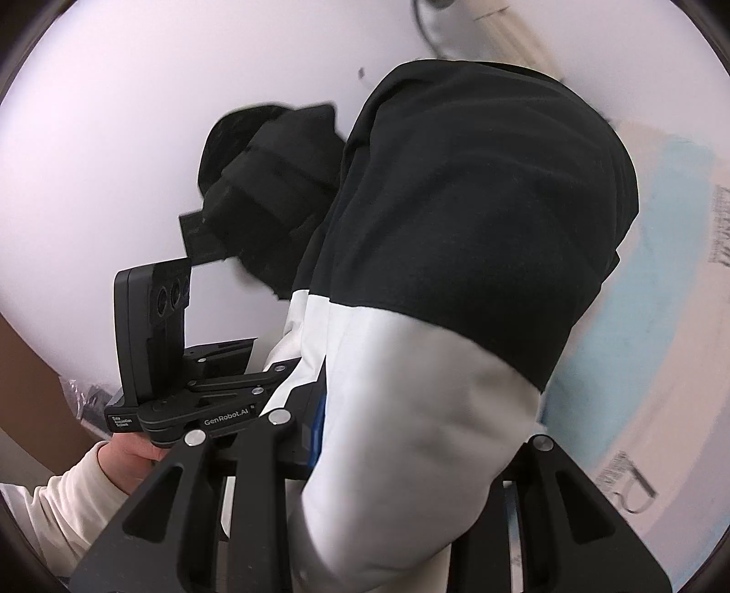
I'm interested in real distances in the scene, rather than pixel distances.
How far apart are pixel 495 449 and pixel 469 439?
0.42 inches

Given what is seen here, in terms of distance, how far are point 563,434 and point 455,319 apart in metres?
0.345

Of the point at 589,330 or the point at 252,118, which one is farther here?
the point at 252,118

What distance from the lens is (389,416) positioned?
0.068m

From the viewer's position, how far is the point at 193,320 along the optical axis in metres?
0.852

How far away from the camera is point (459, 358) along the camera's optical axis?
0.235ft

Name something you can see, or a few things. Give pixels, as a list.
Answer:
- cream sleeve [59, 506]

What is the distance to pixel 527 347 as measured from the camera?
0.238 ft

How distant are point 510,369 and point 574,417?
13.11 inches

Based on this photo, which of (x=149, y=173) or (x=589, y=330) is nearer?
(x=589, y=330)

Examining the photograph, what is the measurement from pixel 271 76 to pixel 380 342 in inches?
30.84

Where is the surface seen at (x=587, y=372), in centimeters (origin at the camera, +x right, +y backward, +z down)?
(29.7, -28.9, 10.5)

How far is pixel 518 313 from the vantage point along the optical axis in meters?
0.072

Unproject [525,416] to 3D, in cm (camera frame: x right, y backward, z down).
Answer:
(4.9, -7.3, 3.8)

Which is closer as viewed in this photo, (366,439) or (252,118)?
(366,439)

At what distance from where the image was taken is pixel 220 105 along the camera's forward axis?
20.59 inches

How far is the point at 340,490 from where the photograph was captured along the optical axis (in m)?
0.063

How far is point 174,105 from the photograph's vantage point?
0.472 metres
